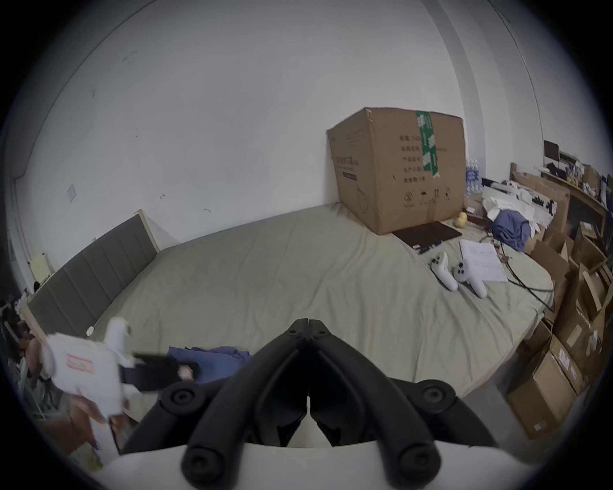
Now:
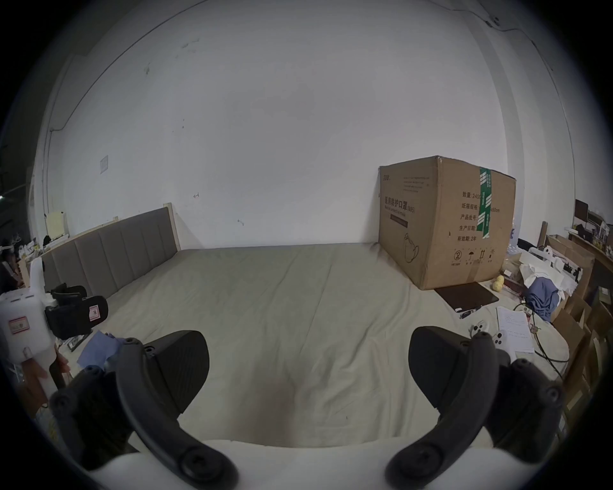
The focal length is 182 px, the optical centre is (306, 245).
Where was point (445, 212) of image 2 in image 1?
[385, 158]
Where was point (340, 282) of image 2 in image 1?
[301, 241]
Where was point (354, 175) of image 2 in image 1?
[304, 143]
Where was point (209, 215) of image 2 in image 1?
[177, 211]
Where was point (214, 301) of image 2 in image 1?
[193, 283]
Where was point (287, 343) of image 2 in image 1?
[255, 299]
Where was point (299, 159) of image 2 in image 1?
[248, 138]
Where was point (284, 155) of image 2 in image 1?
[234, 138]
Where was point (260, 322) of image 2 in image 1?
[231, 289]
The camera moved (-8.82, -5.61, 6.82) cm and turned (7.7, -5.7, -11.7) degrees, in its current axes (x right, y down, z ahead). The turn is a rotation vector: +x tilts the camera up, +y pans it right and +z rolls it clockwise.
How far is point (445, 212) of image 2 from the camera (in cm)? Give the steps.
Match in image 1: (385, 158)
Lens distortion: too large to triangulate
Estimated depth ≈ 49.7 cm
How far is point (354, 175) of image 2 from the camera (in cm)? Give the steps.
Match in image 1: (304, 143)
Lens distortion: too large to triangulate
Estimated depth ≈ 104.4 cm
